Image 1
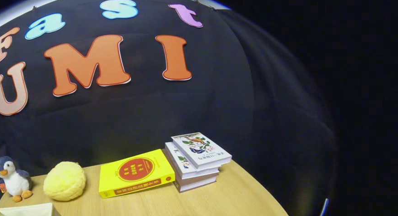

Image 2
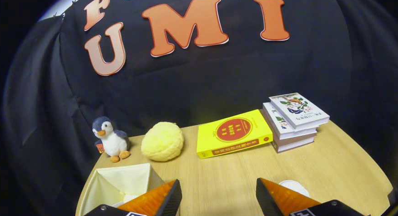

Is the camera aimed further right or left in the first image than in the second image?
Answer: right
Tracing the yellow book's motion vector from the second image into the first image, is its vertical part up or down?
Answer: down
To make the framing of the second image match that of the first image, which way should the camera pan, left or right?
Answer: right
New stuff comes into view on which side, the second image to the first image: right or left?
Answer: right
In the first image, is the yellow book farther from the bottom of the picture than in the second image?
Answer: no
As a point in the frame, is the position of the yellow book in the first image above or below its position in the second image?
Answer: below
